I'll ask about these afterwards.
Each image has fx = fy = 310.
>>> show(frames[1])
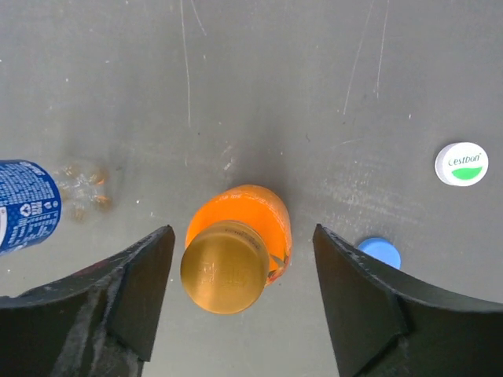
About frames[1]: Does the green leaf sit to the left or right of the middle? right
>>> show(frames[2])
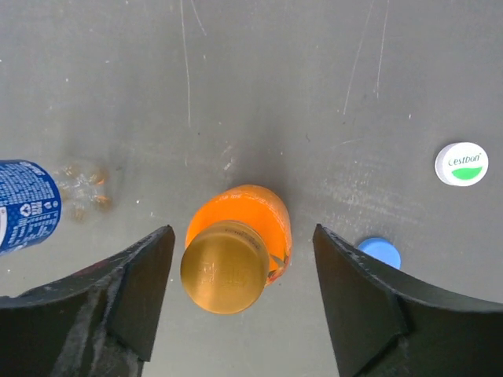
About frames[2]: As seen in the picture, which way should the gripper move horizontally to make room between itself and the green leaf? left
